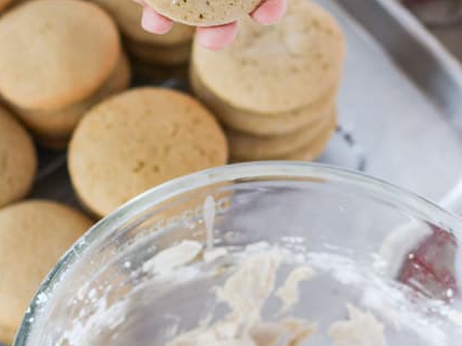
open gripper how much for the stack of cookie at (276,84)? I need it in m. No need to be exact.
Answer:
The width of the stack of cookie at (276,84) is 0.08 m.
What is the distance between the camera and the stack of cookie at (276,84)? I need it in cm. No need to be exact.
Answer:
The stack of cookie at (276,84) lies at roughly 80 cm from the camera.
